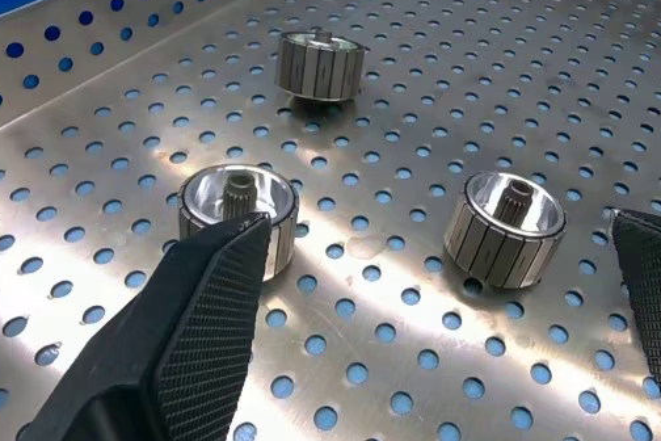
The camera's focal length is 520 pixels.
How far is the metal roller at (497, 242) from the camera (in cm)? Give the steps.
True size ≈ 4.0 cm
Endpoints: (479, 279), (528, 181)
Size in the image = √((528 − 479)² + (279 − 181)²) = 110 px
Depth = focal length × true size / size in the image = 520 × 4.0 / 110 = 18.9 cm
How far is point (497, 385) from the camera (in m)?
0.17
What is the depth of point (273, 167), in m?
0.23
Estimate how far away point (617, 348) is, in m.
0.18
